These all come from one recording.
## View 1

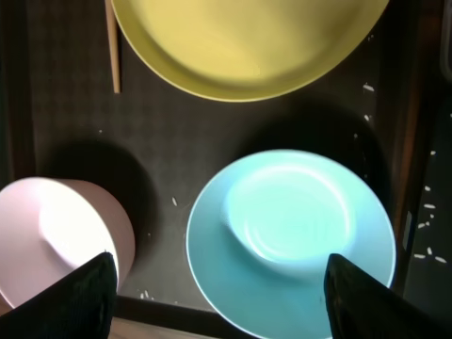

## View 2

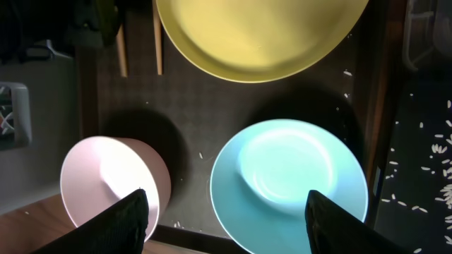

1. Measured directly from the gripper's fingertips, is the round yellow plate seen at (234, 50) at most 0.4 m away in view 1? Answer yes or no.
yes
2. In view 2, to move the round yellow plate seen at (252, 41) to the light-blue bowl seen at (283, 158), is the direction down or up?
down
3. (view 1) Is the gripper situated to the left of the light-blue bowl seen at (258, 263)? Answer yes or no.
yes
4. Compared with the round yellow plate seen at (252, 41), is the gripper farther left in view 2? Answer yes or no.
yes
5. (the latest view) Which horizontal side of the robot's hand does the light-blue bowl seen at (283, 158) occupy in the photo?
right
